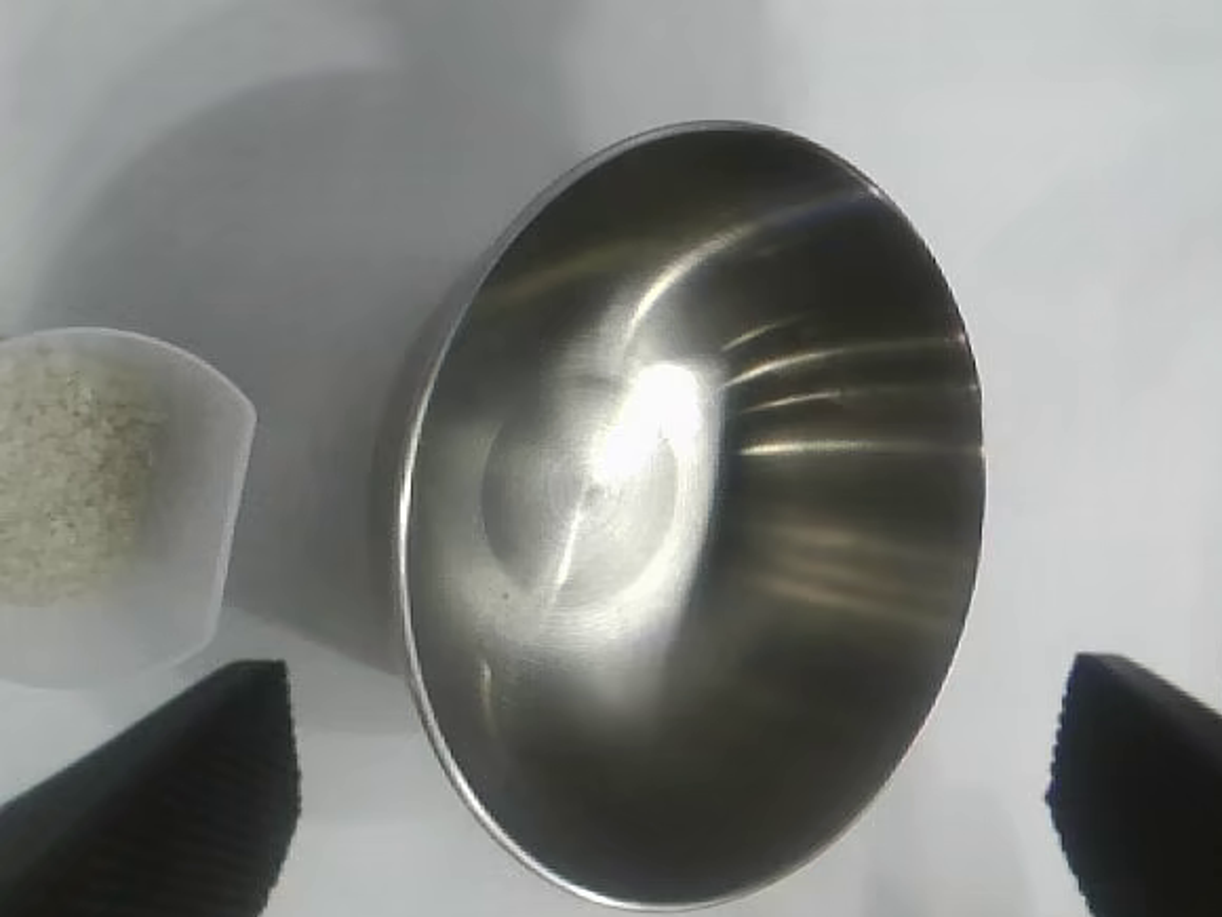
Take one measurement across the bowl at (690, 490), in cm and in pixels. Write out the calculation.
Physical size ≈ 18.8 cm
Edges: (655, 907), (723, 125)
Size in the image = √((723 − 655)² + (907 − 125)²) = 785 px
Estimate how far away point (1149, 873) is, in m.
0.104
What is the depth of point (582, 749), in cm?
33.8
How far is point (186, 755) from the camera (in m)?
0.099
